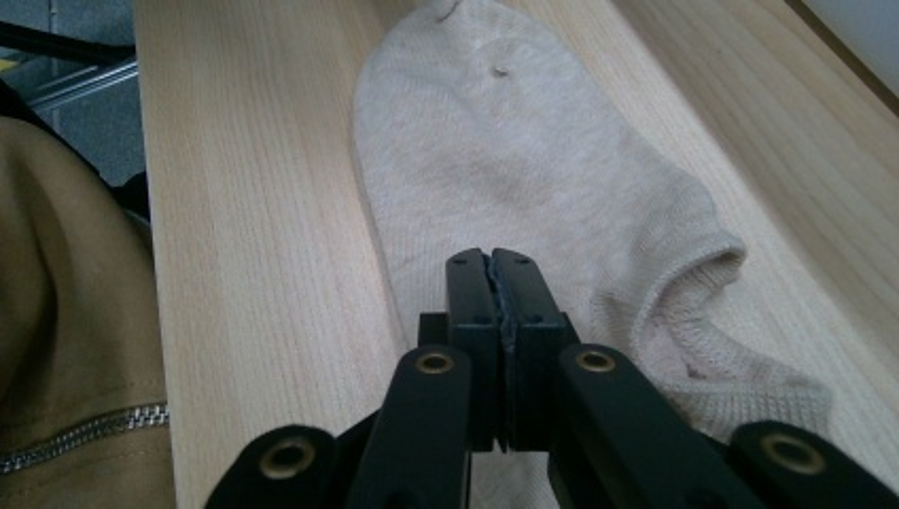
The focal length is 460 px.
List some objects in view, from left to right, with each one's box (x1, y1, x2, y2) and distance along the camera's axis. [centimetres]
- brown jacket: [0, 119, 174, 507]; 14.3 cm
- beige sock: [354, 0, 829, 441]; 14.6 cm

